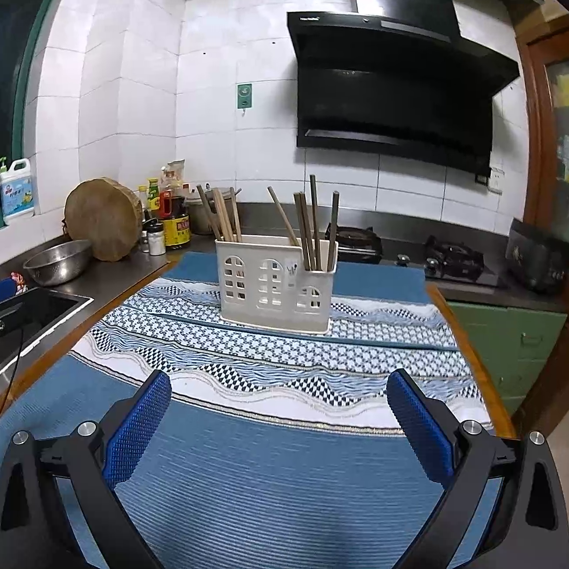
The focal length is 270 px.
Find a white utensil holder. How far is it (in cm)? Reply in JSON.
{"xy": [266, 285], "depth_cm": 42.6}
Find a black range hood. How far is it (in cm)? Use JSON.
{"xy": [398, 83], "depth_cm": 76.6}
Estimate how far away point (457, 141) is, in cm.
82.5
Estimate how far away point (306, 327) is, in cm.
44.5
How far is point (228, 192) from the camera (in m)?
1.062
